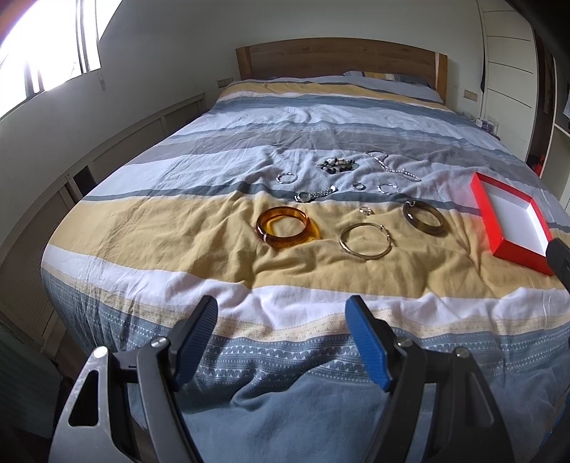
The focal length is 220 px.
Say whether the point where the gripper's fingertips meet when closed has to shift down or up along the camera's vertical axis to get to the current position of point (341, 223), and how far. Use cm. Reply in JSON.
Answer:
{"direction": "up", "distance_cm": 5.8}

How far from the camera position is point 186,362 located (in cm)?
6.8

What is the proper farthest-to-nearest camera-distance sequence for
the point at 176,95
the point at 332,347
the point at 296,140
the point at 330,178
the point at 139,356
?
the point at 176,95, the point at 296,140, the point at 330,178, the point at 332,347, the point at 139,356

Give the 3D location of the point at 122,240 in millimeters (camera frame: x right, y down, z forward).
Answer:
(-291, 1, 323)

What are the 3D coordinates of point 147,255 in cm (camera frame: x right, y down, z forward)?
(-20.7, 2.5, 29.1)

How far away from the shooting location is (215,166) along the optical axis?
0.468 meters

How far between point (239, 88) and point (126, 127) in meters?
0.843

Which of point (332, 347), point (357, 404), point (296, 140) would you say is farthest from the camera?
point (296, 140)

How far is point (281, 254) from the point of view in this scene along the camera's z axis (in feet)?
0.879

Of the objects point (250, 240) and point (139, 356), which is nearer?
point (139, 356)

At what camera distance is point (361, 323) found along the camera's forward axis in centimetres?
9.2

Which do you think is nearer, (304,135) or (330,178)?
(330,178)

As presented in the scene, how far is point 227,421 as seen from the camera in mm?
142

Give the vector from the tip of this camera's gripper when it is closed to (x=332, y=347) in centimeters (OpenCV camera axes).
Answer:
(4.4, 5.8, 4.0)

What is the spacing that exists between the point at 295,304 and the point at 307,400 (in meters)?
0.101

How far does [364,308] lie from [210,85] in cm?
236.4

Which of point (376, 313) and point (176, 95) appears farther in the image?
point (176, 95)

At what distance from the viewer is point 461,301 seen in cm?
18.7

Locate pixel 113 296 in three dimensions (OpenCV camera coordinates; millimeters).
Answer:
(-250, 84, 245)

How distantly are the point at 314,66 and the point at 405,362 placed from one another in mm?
2008

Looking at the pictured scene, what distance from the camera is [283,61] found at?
1405mm

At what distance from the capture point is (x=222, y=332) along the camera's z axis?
203mm

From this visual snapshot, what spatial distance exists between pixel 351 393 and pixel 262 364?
8.0 cm

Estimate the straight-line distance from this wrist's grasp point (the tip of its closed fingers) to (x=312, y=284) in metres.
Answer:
0.109

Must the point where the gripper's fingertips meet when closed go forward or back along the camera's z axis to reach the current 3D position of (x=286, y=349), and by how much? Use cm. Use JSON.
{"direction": "forward", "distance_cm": 4.3}

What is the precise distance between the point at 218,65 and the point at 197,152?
5.711 ft

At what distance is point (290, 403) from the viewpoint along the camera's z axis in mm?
139
